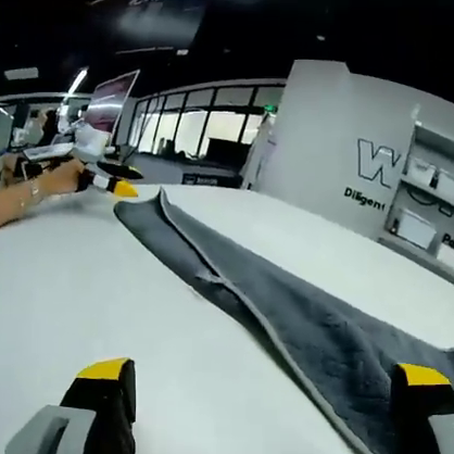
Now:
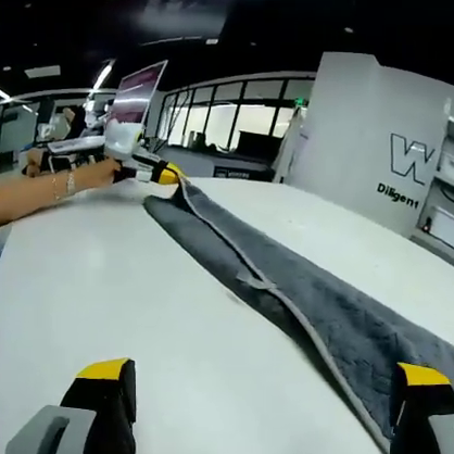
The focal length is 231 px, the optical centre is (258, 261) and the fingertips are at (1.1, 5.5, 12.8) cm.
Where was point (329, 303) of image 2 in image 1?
[282, 297]
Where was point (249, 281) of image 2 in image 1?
[208, 277]
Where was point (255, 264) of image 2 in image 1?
[214, 263]
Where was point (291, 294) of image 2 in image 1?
[245, 289]
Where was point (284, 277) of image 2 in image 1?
[241, 275]
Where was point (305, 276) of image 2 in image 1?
[260, 273]
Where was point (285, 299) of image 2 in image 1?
[239, 293]
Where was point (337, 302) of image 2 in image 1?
[290, 296]
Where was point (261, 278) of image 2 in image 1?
[218, 274]
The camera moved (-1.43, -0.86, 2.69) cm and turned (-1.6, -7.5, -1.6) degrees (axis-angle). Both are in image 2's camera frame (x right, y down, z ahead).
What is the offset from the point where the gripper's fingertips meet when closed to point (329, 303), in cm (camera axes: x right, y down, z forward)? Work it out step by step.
Same point in image 1: (282, 297)
Lens distortion: too large to triangulate
Estimated depth: about 24.6 cm
Right of the camera: about 7.9 cm
Down from the camera: about 4.7 cm
From the fingertips = (right, down, depth) - fingertips = (7.9, 4.7, 24.6) - (1.1, 5.5, 12.8) = (6.8, -0.8, 11.8) cm
Between the fingers? no
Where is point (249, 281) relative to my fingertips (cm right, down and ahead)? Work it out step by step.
Same point in image 1: (208, 277)
Lens distortion: too large to triangulate
Estimated depth: about 26.3 cm
Right of the camera = (x - centre x) * depth / focal length = (249 - 258) * 26.3 / 231 = -1.0 cm
Down from the camera = (y - centre y) * depth / focal length = (281 - 261) * 26.3 / 231 = 2.3 cm
From the fingertips = (right, down, depth) - fingertips = (-1.0, 2.3, 26.3) - (1.1, 5.5, 12.8) = (-2.1, -3.2, 13.5) cm
Between the fingers? no
